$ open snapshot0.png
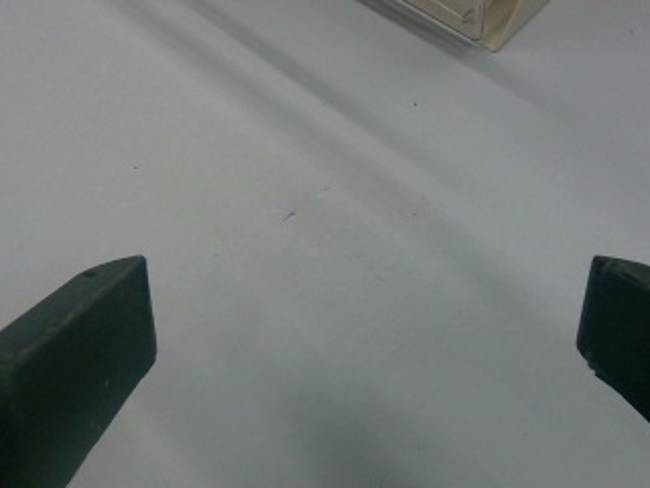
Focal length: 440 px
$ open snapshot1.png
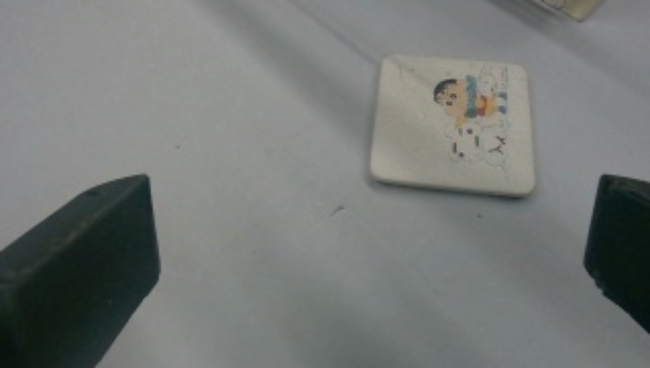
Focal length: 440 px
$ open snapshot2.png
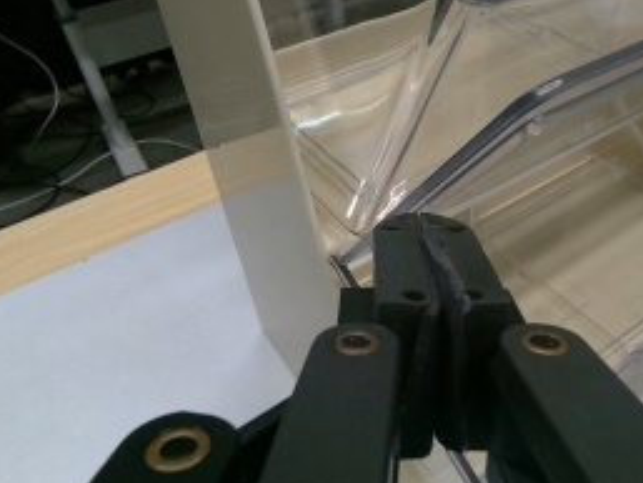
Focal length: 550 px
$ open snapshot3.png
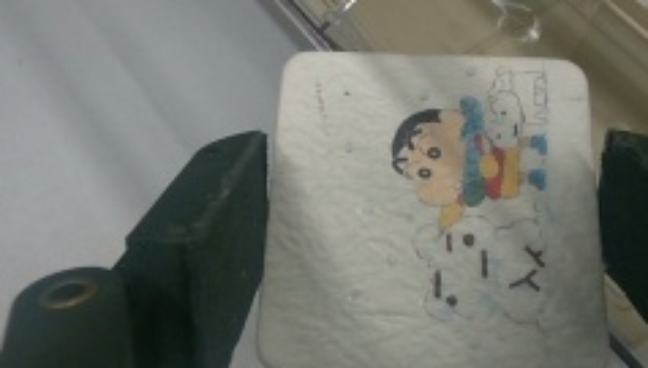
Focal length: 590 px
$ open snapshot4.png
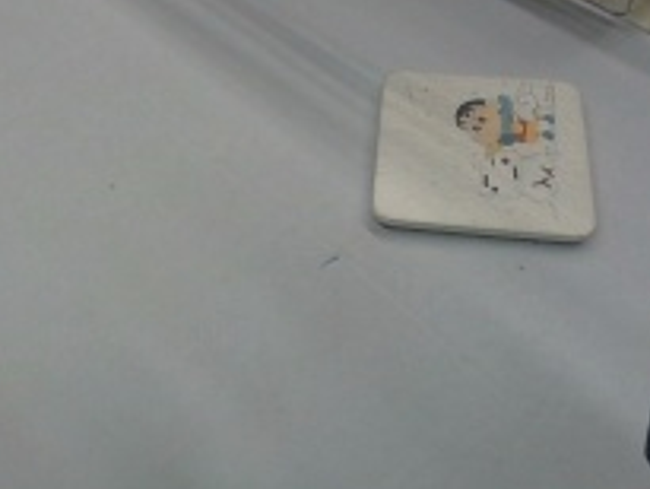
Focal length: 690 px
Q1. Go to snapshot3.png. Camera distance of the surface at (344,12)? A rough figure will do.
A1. I'd say 25 cm.

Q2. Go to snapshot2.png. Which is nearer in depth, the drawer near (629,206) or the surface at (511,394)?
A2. The surface at (511,394) is nearer.

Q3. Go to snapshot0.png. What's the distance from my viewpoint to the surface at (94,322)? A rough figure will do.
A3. 7 cm, roughly.

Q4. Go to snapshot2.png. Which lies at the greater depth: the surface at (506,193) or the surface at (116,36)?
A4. My answer is the surface at (116,36).

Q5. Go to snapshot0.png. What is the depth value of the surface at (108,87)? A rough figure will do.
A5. Close to 20 cm.

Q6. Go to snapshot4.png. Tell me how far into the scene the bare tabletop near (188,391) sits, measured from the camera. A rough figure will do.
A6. Maybe 16 cm.

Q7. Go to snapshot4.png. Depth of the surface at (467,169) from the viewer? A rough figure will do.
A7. Approximately 20 cm.

